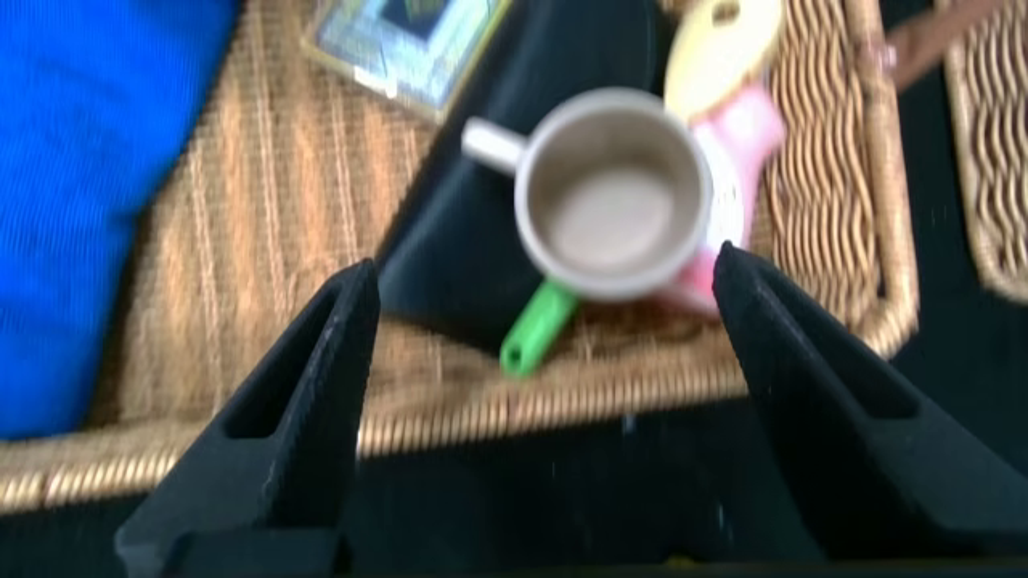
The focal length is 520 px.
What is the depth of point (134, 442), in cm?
16.7
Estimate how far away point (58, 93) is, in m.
0.183
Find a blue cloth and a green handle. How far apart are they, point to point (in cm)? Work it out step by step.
Blue cloth: pixel (81, 177), depth: about 18.3 cm
Green handle: pixel (538, 329), depth: about 18.4 cm
Gap across the image: about 17.2 cm
Depth gap = 18.4 - 18.3 = 0.1 cm
Distance = sqrt(gap across the image^2 + depth gap^2) = sqrt(17.2^2 + 0.1^2) = 17.2 cm
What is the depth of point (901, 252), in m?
0.169
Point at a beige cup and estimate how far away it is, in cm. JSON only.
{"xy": [615, 193], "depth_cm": 18.4}
